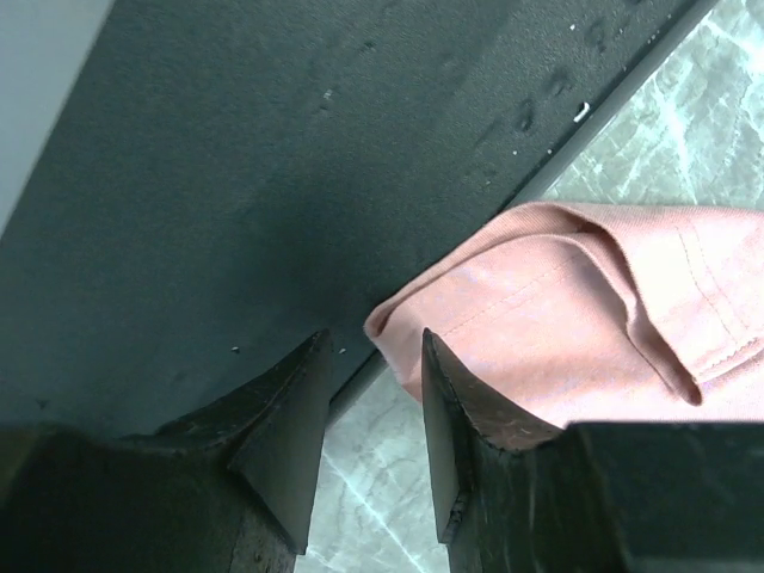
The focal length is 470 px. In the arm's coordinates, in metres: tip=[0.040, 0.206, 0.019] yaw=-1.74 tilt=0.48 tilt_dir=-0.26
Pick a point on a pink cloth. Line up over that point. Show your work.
Pink cloth: pixel (590, 310)
Going straight down, the gripper lands at: (374, 329)
Offset right in the picture ≈ 0.074 m
Offset up in the picture ≈ 0.004 m
Picture right, in the arm's axes = (cos(yaw), sin(yaw)) = (cos(-1.74), sin(-1.74)) = (-0.168, -0.986)
Picture up, in the arm's axes = (-sin(yaw), cos(yaw)) = (0.986, -0.168)
Move = offset right × picture right + offset up × picture up = 0.074 × (-0.168, -0.986) + 0.004 × (0.986, -0.168) = (-0.008, -0.074) m
New position = tip + move = (0.040, 0.206) + (-0.008, -0.074) = (0.032, 0.132) m
Distance to move = √((-0.008)² + (-0.074)²) = 0.074 m
Lined up to begin with (within 0.02 m)? 0.074 ≥ 0.02, so no
